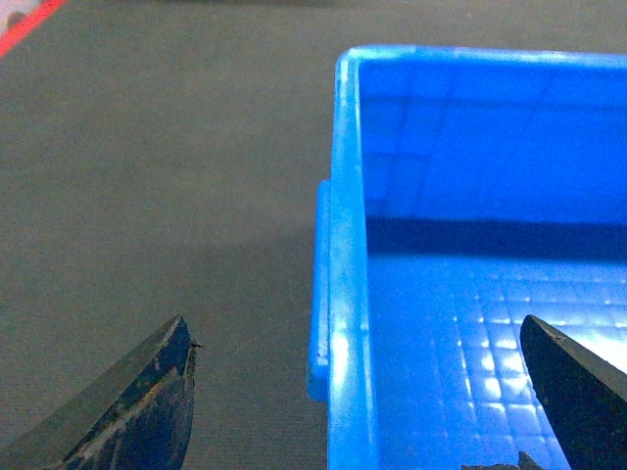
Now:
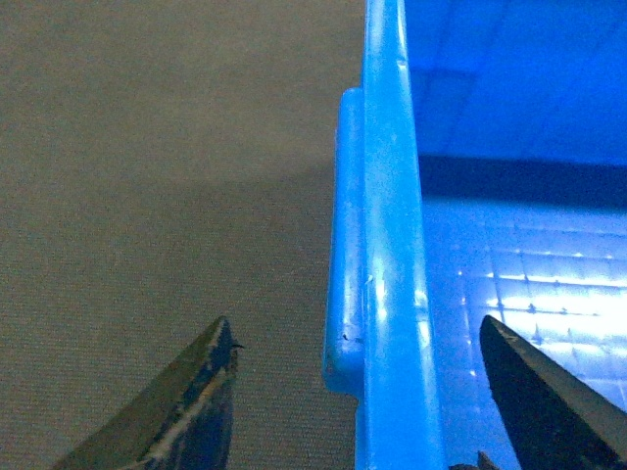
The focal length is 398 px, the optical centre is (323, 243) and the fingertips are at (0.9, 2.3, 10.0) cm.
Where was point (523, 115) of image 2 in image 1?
[473, 184]
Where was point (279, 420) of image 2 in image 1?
[276, 449]
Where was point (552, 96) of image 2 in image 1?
[493, 170]
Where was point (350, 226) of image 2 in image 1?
[323, 281]
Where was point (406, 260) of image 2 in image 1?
[354, 302]
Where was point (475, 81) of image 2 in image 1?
[428, 163]
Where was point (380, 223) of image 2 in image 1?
[339, 279]
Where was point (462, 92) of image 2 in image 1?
[421, 169]
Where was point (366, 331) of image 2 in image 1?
[330, 350]
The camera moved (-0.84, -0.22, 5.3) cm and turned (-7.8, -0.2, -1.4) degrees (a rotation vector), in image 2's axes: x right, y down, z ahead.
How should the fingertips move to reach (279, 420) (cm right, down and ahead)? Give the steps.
Same point in image 1: (276, 449)
Lens distortion: small
With the camera's turn undone = (276, 449) rotated by (7.8, 0.2, 1.4) degrees = (276, 383)
Parallax in y = 383 - 420 = -37 px
Pixels from centre = 383 - 243 = 140 px
Depth = (focal length * move down - pixels from centre * move ahead) / parallax = (398 * (-0.22) - 140 * 5.3) / (-37) = (-87.56 - 742) / (-37) = -829.56 / (-37) = 22.4 cm
Right of the camera = (x - centre x) * depth / focal length = (279 - 323) * 22.4 / 398 = -2.5 cm
Down from the camera = (y - centre y) * depth / focal length = (420 - 243) * 22.4 / 398 = 10.0 cm
From the fingertips = (right, down, depth) - fingertips = (-2.5, 10.0, 22.4) - (0.9, 2.3, 10.0) = (-3.4, 7.7, 12.4) cm
Would closing now pinch that exact spot? no
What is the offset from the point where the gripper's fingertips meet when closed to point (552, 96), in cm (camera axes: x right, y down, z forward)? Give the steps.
Same point in image 1: (493, 170)
Lens distortion: small
With the camera's turn undone = (493, 170) rotated by (7.8, 0.2, 1.4) degrees = (503, 116)
Parallax in x = 503 - 552 = -49 px
Pixels from centre = 503 - 323 = 180 px
Depth = (focal length * move right - pixels from centre * move ahead) / parallax = (398 * (-0.84) - 180 * 5.3) / (-49) = (-334.32 - 954) / (-49) = -1288.32 / (-49) = 26.3 cm
Right of the camera = (x - centre x) * depth / focal length = (552 - 323) * 26.3 / 398 = 15.1 cm
Down from the camera = (y - centre y) * depth / focal length = (96 - 243) * 26.3 / 398 = -9.7 cm
From the fingertips = (right, down, depth) - fingertips = (15.1, -9.7, 26.3) - (0.9, 2.3, 10.0) = (14.2, -12.0, 16.3) cm
Would closing now pinch that exact spot? no
